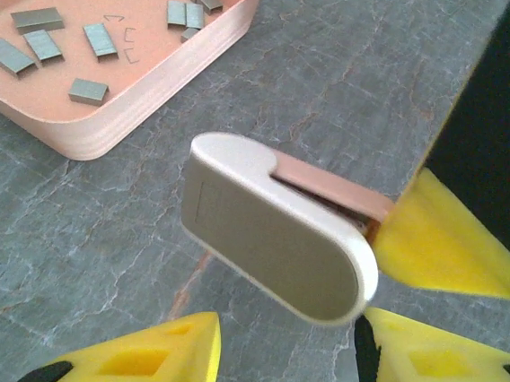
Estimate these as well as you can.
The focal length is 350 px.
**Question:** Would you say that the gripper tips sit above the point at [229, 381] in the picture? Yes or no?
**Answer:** yes

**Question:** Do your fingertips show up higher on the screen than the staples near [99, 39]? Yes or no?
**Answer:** no

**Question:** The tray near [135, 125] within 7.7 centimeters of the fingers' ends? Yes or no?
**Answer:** no

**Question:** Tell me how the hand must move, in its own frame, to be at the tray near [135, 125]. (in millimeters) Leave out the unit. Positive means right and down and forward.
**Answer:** -87, -22, 127

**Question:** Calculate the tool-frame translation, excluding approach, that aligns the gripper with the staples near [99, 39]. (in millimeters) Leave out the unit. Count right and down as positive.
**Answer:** -120, -65

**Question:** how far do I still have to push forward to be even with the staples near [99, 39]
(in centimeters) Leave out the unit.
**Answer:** 17.1

